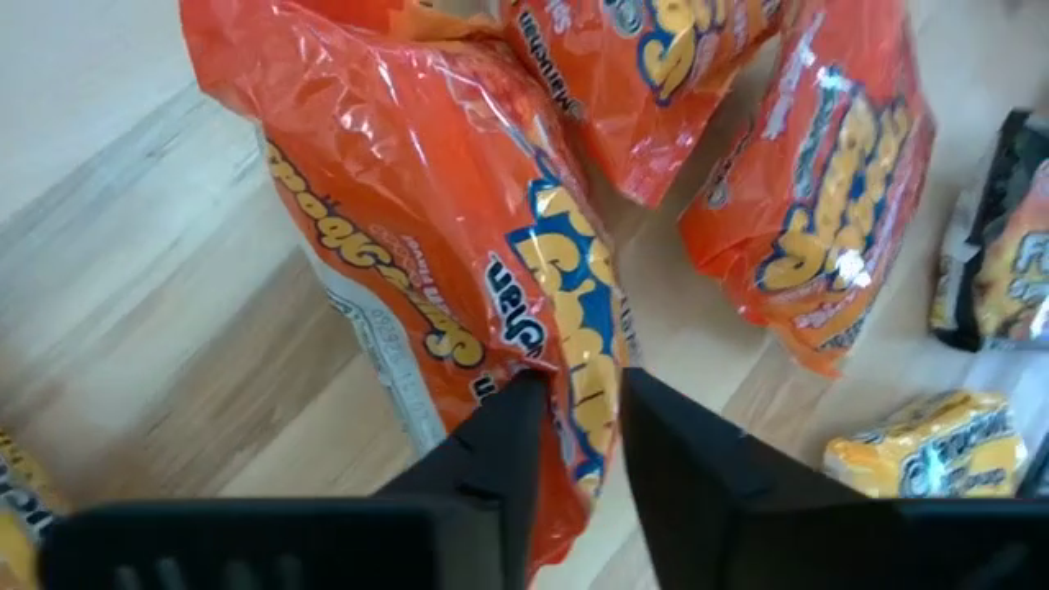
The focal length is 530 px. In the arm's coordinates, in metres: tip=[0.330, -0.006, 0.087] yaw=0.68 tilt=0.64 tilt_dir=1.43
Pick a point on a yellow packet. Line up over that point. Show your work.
Yellow packet: pixel (944, 451)
Going straight down, the gripper lands at: (578, 393)
Gap right in the picture: about 0.223 m
Gap up in the picture: about -0.041 m
Picture right, in the arm's axes = (cos(yaw), sin(yaw)) = (cos(0.68), sin(0.68)) = (0.778, 0.629)
Picture up, in the arm's axes = (-sin(yaw), cos(yaw)) = (-0.629, 0.778)
Move = gap right * picture right + gap up * picture up = 0.223 * (0.778, 0.629) + (-0.041) * (-0.629, 0.778) = (0.199, 0.108) m
Goal = tip + move = (0.330, -0.006) + (0.199, 0.108) = (0.529, 0.102) m
Distance to move = sqrt(0.199^2 + 0.108^2) = 0.226 m
Lined up already (within 0.02 m)? 0.226 >= 0.02, so no
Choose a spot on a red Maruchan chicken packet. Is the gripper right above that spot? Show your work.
Red Maruchan chicken packet: pixel (799, 213)
Going straight down, the gripper lands at: (578, 393)
Gap right in the picture: about 0.095 m
Gap up in the picture: about 0.051 m
Picture right, in the arm's axes = (cos(yaw), sin(yaw)) = (cos(0.68), sin(0.68)) = (0.778, 0.629)
Picture up, in the arm's axes = (-sin(yaw), cos(yaw)) = (-0.629, 0.778)
Move = gap right * picture right + gap up * picture up = 0.095 * (0.778, 0.629) + 0.051 * (-0.629, 0.778) = (0.042, 0.099) m
Goal = tip + move = (0.330, -0.006) + (0.042, 0.099) = (0.372, 0.093) m
Distance to move = sqrt(0.042^2 + 0.099^2) = 0.108 m
Lined up (within 0.02 m)? 0.108 >= 0.02, so no
